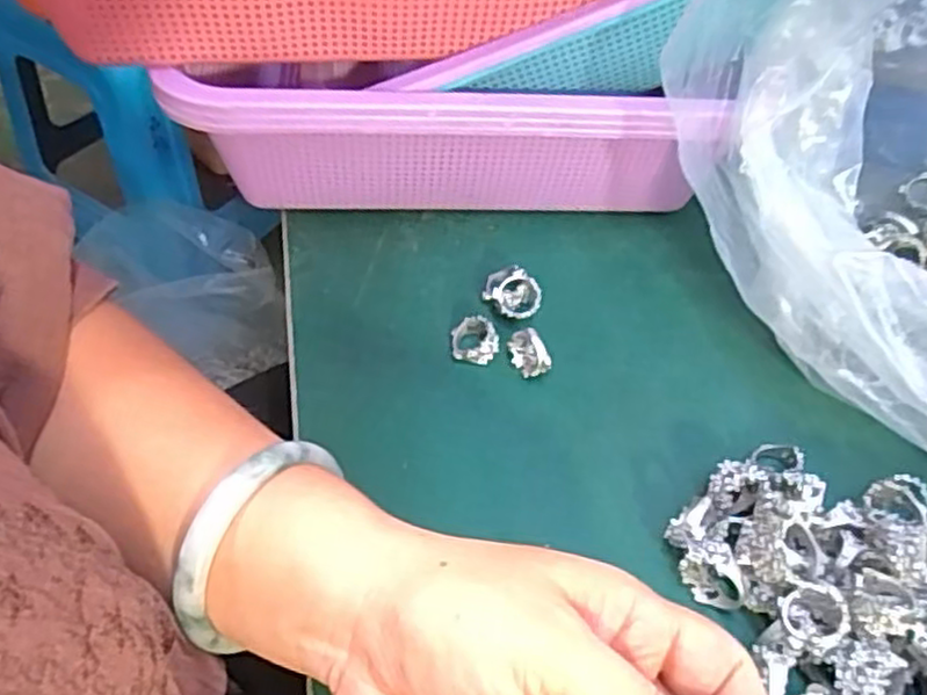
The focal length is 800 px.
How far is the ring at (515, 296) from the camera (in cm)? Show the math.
Endpoints: (481, 293), (542, 293)
Physical size ≈ 3.0 cm
Apparent size = 542 − 481 = 61 px
Depth = focal length × physical size ÷ apparent size = 800 × 3.0 ÷ 61 = 39.3 cm
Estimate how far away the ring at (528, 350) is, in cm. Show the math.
Endpoints: (516, 331), (539, 376)
Physical size ≈ 2.4 cm
Apparent size = √((539 − 516)² + (376 − 331)²) = 51 px
Depth = focal length × physical size ÷ apparent size = 800 × 2.4 ÷ 51 = 37.6 cm
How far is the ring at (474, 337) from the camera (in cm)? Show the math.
Endpoints: (477, 314), (477, 365)
Physical size ≈ 2.4 cm
Apparent size = 365 − 314 = 51 px
Depth = focal length × physical size ÷ apparent size = 800 × 2.4 ÷ 51 = 37.6 cm
